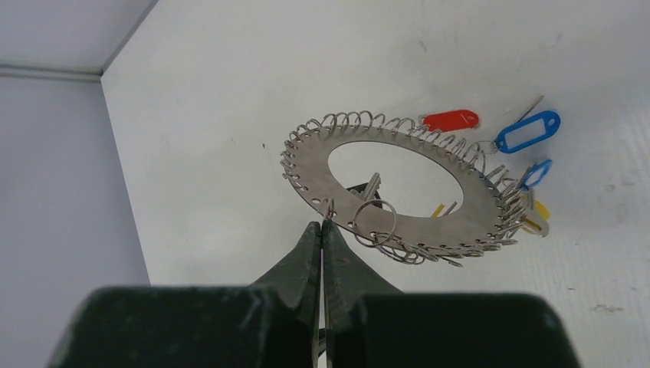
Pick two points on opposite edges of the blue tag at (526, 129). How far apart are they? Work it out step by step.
Physical size ≈ 2.1 cm
Edge pixels: (522, 119), (533, 143)
Apparent size = √((533 − 522)² + (143 − 119)²) = 26 px
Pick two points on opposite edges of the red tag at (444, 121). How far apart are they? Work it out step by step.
Physical size ≈ 4.7 cm
Edge pixels: (424, 124), (478, 117)
Apparent size = √((478 − 424)² + (124 − 117)²) = 54 px
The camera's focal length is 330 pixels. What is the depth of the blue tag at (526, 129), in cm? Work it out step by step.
Depth = focal length × physical size ÷ apparent size = 330 × 2.1 ÷ 26 = 26.7 cm
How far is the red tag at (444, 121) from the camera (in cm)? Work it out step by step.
Depth = focal length × physical size ÷ apparent size = 330 × 4.7 ÷ 54 = 28.7 cm
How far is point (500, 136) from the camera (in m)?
0.28
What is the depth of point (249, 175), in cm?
50.1
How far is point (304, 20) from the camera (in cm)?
38.9
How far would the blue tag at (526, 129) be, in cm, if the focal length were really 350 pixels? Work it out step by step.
Depth = focal length × physical size ÷ apparent size = 350 × 2.1 ÷ 26 = 28.3 cm
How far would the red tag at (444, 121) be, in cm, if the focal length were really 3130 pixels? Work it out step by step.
Depth = focal length × physical size ÷ apparent size = 3130 × 4.7 ÷ 54 = 272.4 cm
